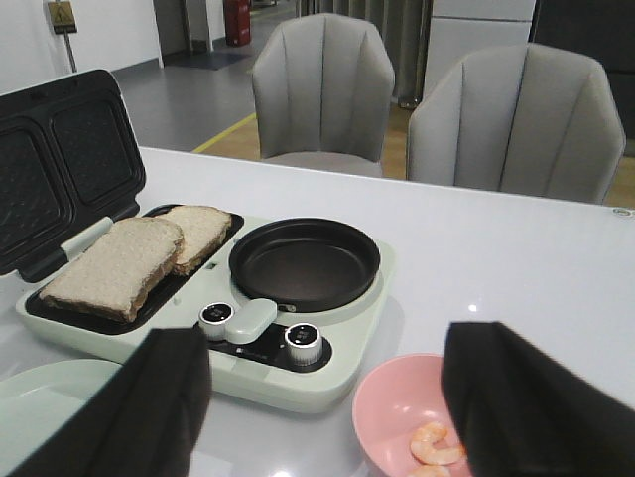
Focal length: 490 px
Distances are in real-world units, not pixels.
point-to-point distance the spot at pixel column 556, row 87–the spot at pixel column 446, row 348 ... 1236 millimetres
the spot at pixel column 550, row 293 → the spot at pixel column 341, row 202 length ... 345 millimetres
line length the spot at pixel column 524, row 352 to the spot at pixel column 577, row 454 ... 22 millimetres
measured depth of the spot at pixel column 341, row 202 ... 814 millimetres
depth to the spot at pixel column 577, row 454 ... 68 millimetres
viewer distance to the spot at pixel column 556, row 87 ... 1159 millimetres
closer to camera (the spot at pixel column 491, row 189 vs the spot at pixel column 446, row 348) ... the spot at pixel column 446, row 348
